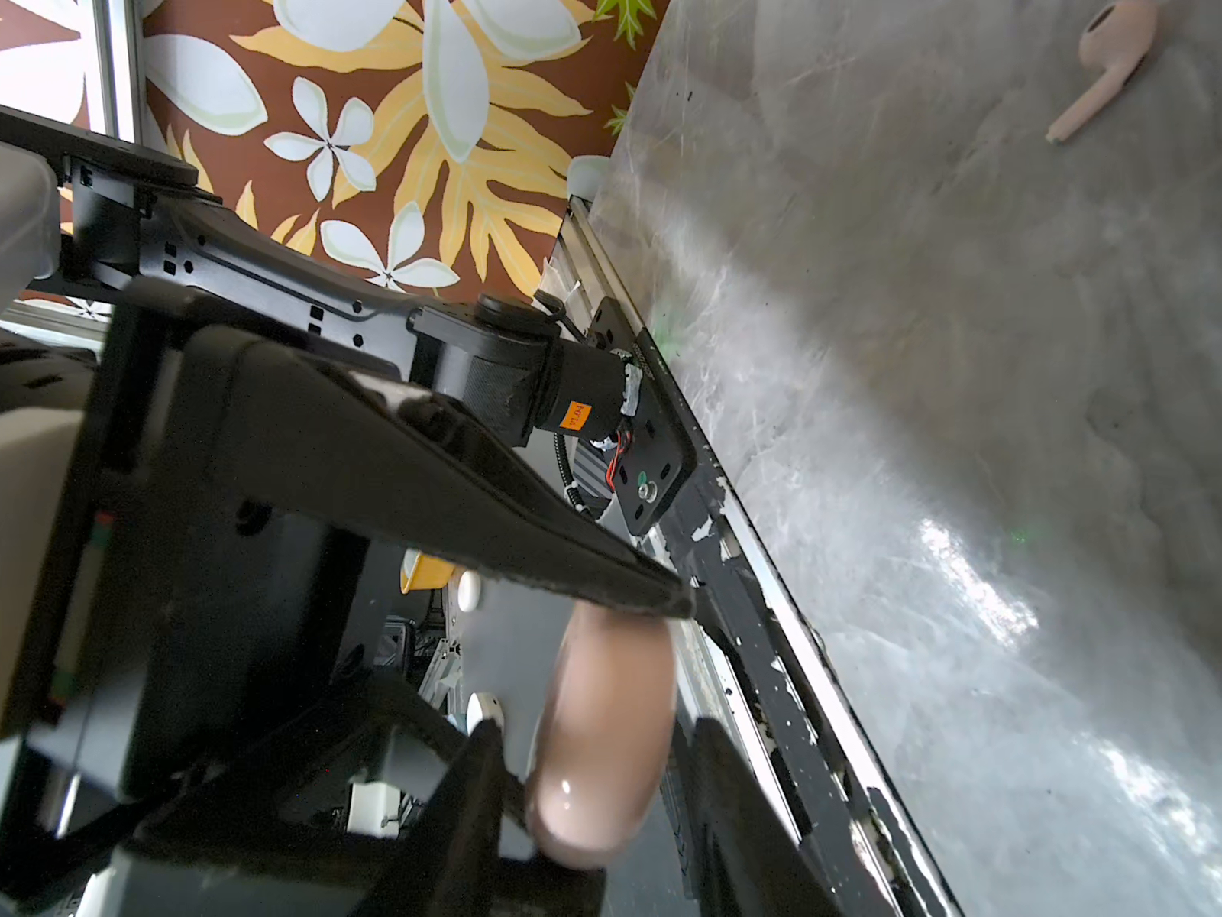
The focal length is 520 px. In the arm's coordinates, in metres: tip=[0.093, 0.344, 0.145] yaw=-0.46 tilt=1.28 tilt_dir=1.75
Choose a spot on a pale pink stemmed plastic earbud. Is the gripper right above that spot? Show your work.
Pale pink stemmed plastic earbud: at (1116, 43)
Spot straight below the gripper: (1011, 735)
Offset right in the picture ≈ 0.082 m
Offset up in the picture ≈ 0.168 m
Picture right, in the arm's axes = (cos(yaw), sin(yaw)) = (cos(-0.46), sin(-0.46)) = (0.896, -0.444)
Picture up, in the arm's axes = (-sin(yaw), cos(yaw)) = (0.444, 0.896)
Move = offset right * picture right + offset up * picture up = 0.082 * (0.896, -0.444) + 0.168 * (0.444, 0.896) = (0.148, 0.114) m
New position = tip + move = (0.093, 0.344) + (0.148, 0.114) = (0.241, 0.458) m
Distance to move = sqrt(0.148^2 + 0.114^2) = 0.187 m
Lined up (within 0.02 m)? 0.187 >= 0.02, so no
